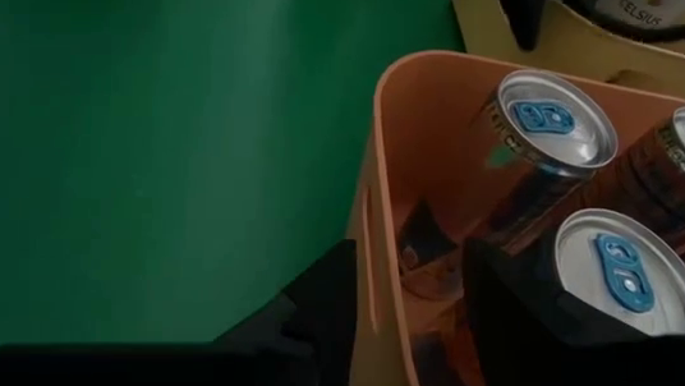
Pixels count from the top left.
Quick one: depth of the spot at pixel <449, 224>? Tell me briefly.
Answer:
In this image, the depth of the spot at pixel <449, 224> is roughly 198 mm.
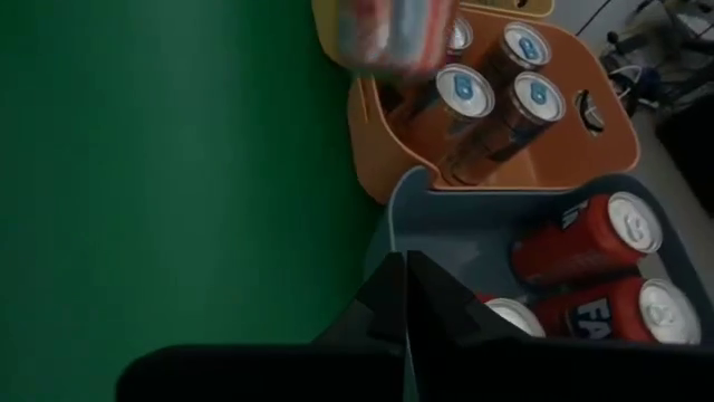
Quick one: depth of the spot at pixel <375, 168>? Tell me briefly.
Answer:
In this image, the depth of the spot at pixel <375, 168> is roughly 331 mm.
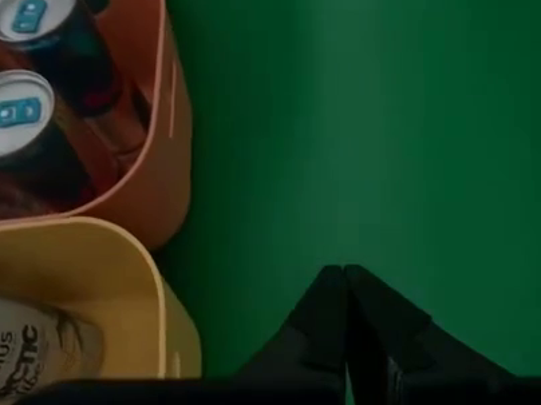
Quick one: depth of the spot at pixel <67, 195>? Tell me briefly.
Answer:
In this image, the depth of the spot at pixel <67, 195> is roughly 250 mm.
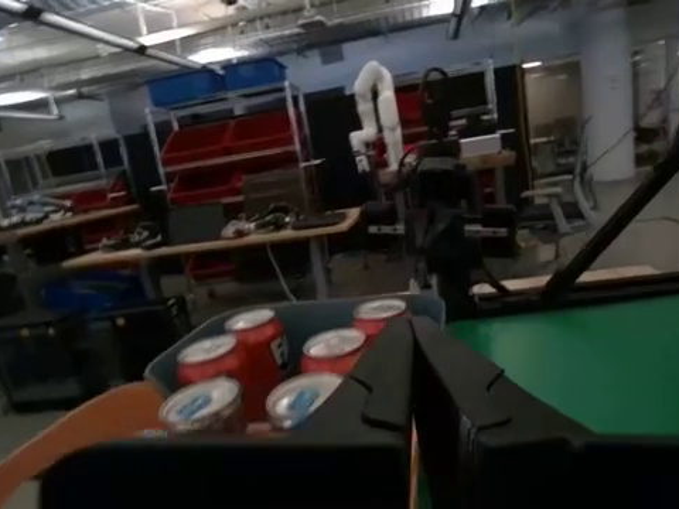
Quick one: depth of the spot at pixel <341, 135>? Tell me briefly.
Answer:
In this image, the depth of the spot at pixel <341, 135> is roughly 3631 mm.
